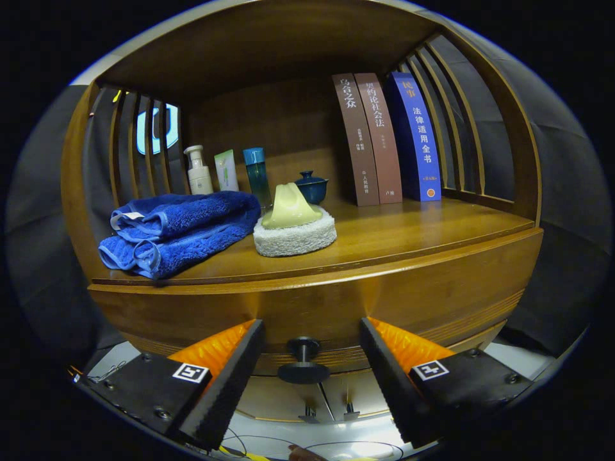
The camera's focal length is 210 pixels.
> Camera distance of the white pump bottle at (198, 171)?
35.3 centimeters.
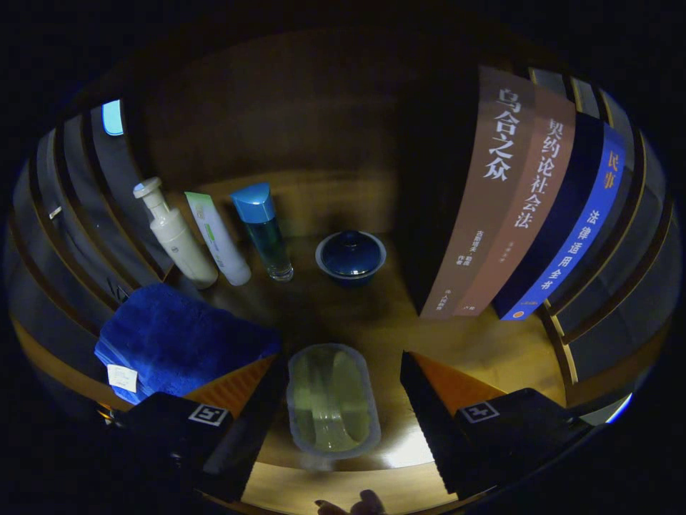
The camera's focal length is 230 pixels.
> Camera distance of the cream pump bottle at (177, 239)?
22.1 centimeters.
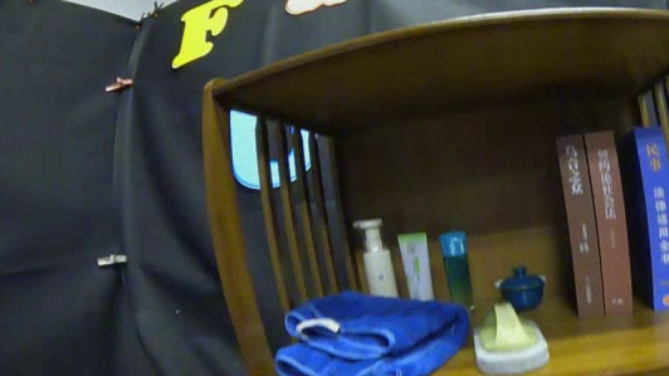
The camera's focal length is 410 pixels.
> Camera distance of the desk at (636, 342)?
29.8 centimeters.
